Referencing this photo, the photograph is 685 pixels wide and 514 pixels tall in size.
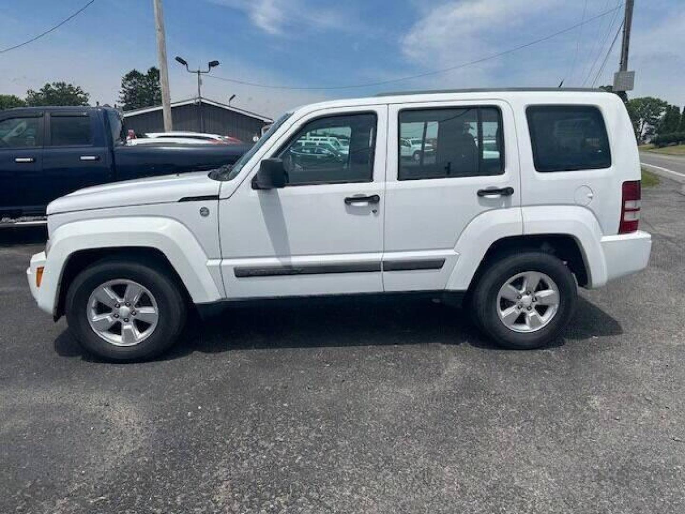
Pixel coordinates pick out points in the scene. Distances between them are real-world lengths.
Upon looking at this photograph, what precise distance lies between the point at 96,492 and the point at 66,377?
1.46 meters

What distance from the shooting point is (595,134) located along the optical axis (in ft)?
12.9

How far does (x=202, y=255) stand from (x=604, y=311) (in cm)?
378

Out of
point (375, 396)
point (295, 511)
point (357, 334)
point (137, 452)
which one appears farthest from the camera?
point (357, 334)

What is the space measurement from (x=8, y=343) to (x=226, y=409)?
2.37 metres

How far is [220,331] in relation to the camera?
14.7ft

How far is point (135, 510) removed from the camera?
238 centimetres

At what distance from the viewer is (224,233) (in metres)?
3.76

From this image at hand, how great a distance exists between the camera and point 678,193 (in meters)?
13.7

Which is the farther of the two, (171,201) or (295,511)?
(171,201)

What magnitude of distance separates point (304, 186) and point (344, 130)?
53 centimetres

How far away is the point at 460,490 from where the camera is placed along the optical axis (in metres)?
2.47

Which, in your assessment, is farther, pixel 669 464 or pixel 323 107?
pixel 323 107

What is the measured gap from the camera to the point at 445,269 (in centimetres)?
392

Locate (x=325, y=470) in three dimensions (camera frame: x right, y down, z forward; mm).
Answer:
(-90, 1114, 2631)

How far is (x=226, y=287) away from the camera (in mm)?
3846

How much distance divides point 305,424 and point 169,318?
1.46m

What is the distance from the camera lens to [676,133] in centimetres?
7175

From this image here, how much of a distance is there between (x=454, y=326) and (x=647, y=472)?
2113mm

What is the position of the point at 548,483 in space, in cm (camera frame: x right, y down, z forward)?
(102, 112, 251)

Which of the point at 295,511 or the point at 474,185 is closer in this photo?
the point at 295,511

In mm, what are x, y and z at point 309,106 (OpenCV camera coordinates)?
(-248, -1143, 3848)

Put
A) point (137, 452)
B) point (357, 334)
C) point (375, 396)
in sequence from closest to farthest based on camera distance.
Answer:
point (137, 452)
point (375, 396)
point (357, 334)
